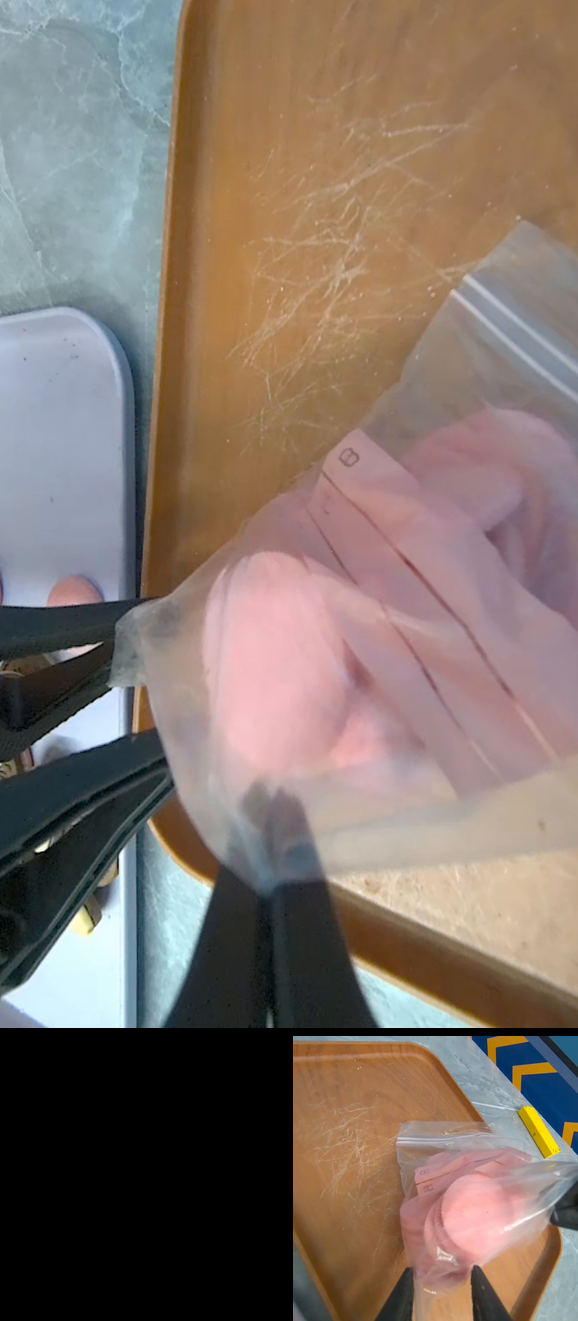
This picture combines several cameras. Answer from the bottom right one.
* **the wooden tray @ <306, 1130> lateral displacement from the gripper axis:** 4 in to the left
* **forward TCP travel left to the wooden tray @ <306, 1130>:** 3 in
